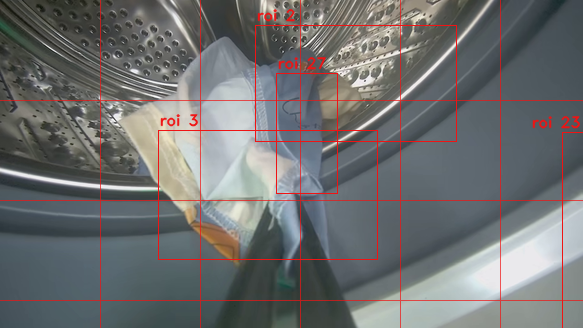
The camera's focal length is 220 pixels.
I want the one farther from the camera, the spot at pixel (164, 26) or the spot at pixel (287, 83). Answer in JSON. {"value": "spot at pixel (164, 26)"}
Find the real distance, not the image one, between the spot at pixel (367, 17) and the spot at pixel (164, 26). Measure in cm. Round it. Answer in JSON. {"value_cm": 27}
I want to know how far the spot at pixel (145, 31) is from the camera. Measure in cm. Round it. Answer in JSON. {"value_cm": 28}
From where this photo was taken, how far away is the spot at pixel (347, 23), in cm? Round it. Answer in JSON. {"value_cm": 30}
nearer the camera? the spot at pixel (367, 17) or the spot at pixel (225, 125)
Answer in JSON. {"value": "spot at pixel (225, 125)"}
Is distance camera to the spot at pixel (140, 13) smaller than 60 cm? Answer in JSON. {"value": true}
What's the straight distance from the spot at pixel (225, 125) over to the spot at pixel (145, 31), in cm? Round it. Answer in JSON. {"value_cm": 26}
